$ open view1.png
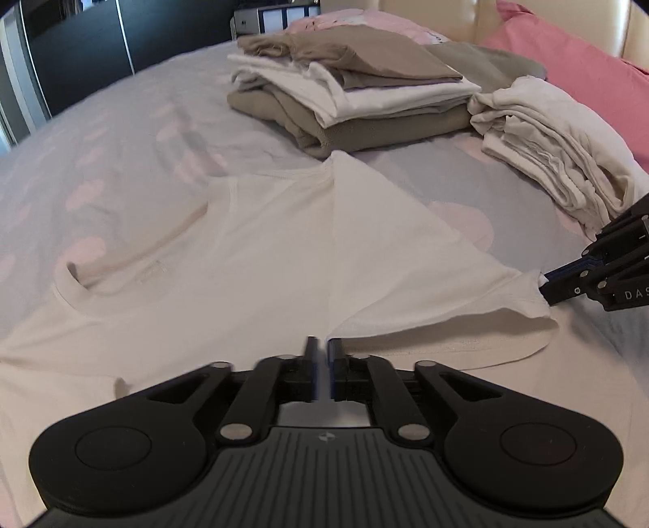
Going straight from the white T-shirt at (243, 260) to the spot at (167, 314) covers 0.069 metres.
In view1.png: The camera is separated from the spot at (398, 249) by 0.203 metres.
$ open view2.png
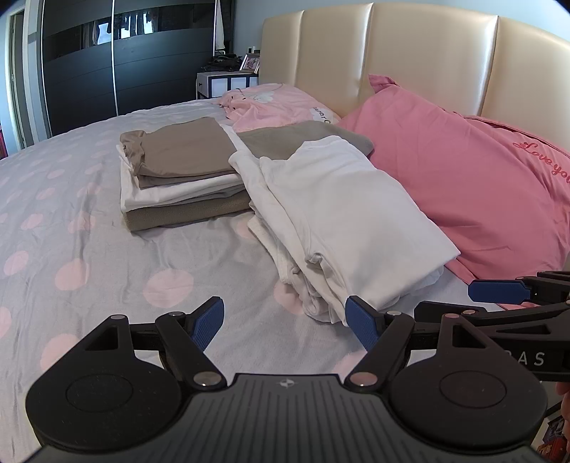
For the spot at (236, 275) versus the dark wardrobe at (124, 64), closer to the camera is the spot at (236, 275).
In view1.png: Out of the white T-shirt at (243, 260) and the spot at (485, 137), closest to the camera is the white T-shirt at (243, 260).
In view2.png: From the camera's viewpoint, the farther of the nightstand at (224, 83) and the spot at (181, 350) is the nightstand at (224, 83).
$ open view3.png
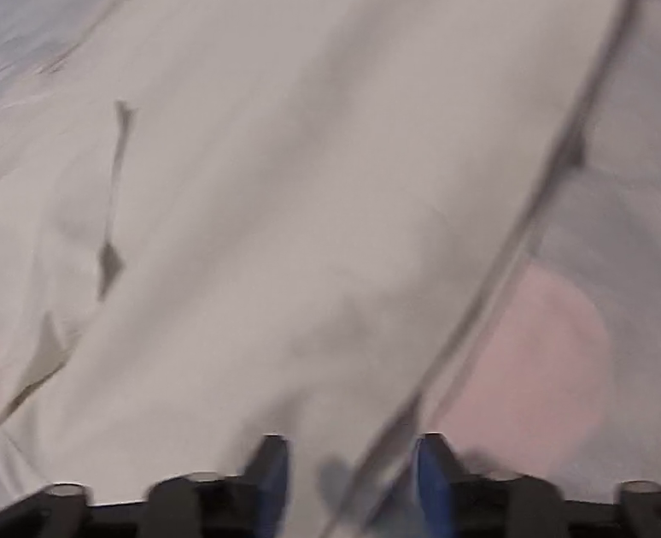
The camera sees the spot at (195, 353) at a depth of 0.211 metres.
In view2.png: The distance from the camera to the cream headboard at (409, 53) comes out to 0.569 metres.
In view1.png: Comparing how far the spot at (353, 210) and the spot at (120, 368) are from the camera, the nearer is the spot at (120, 368).
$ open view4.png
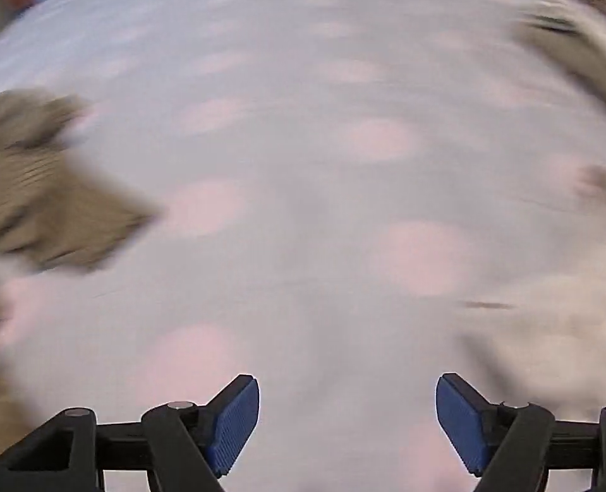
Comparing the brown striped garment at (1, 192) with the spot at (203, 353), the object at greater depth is the brown striped garment at (1, 192).
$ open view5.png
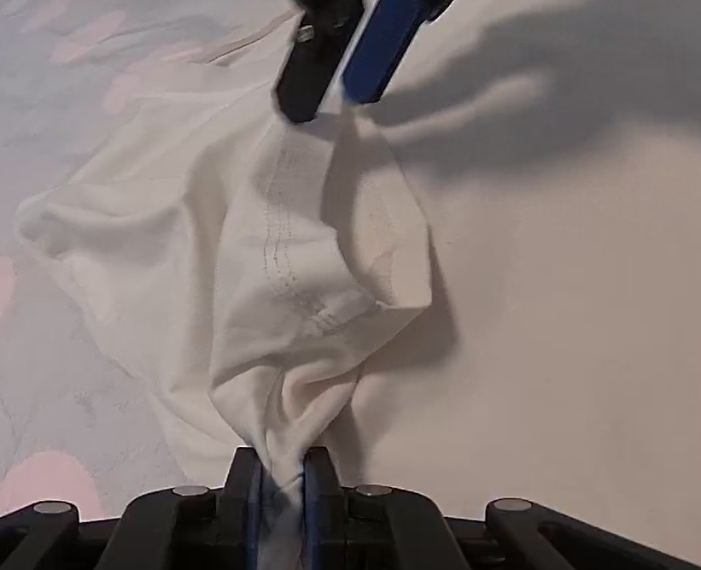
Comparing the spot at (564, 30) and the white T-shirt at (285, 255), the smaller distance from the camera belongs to the white T-shirt at (285, 255).
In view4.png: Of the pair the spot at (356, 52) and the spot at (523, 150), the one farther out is the spot at (356, 52).
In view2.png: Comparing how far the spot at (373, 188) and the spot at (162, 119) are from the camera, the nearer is the spot at (373, 188).
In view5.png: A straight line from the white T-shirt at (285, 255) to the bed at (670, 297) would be 0.114 metres long.
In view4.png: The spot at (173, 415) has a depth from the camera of 0.096 metres.
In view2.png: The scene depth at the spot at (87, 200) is 0.481 metres.
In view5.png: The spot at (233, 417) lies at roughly 0.168 metres from the camera.
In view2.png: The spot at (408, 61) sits 0.583 metres from the camera.
